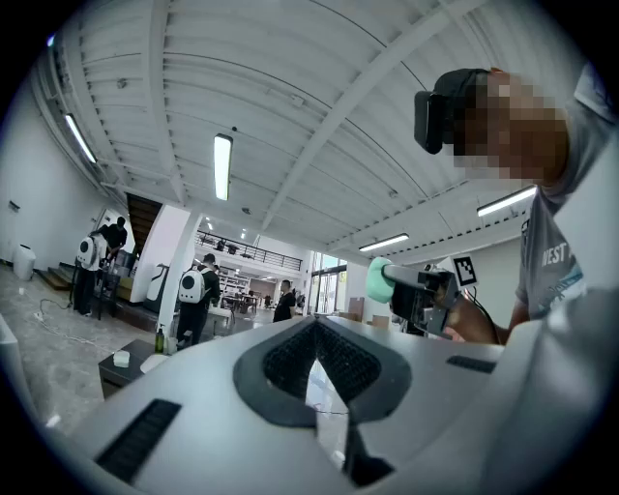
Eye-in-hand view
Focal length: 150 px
Operator: Estimate the camera's range to pixel (293, 255).
[A] 5.4 m [B] 8.4 m [C] 2.3 m [D] 3.5 m
Robot: [A] 5.4 m
Operator: Please identify which of pixel (360, 299) and pixel (389, 131) is nearest the camera.
[A] pixel (389, 131) [B] pixel (360, 299)
Robot: [A] pixel (389, 131)
Operator: From the camera, how far is pixel (342, 229)?
[A] 1.9 m [B] 3.3 m
Robot: [B] 3.3 m
